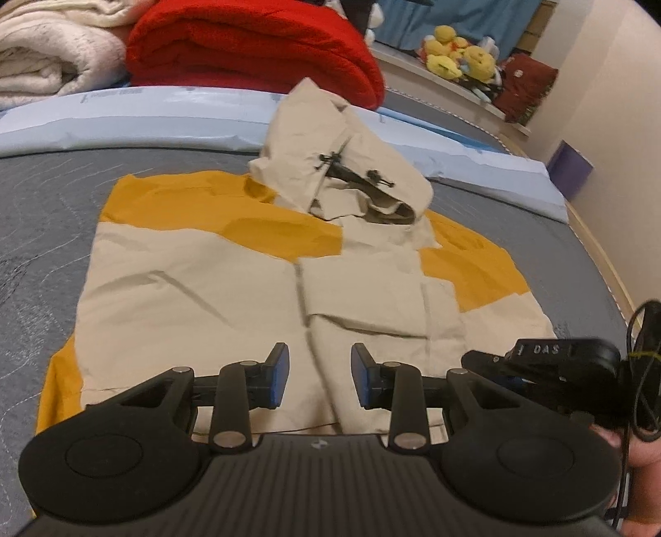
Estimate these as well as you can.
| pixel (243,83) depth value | 52 centimetres |
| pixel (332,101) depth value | 48 centimetres |
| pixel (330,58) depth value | 50 centimetres |
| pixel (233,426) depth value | 6 centimetres |
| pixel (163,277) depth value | 25 centimetres |
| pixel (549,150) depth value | 107 centimetres |
